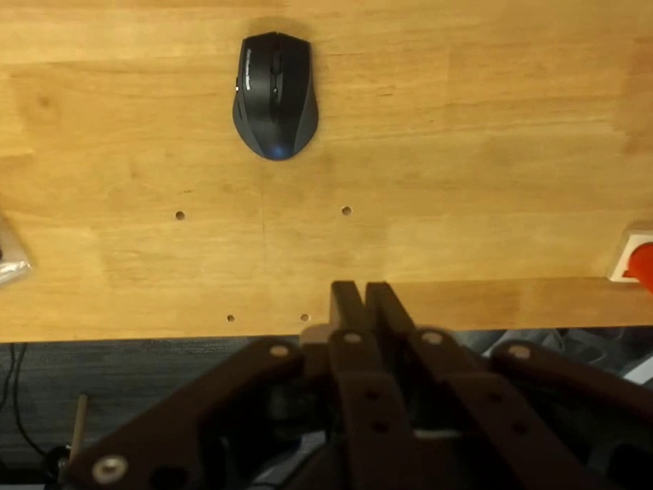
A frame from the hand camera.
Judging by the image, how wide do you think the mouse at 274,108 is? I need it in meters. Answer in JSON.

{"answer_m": 0.061}

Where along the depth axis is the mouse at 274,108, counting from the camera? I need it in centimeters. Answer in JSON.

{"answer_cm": 39.6}

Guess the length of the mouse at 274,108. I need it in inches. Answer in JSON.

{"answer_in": 3.8}

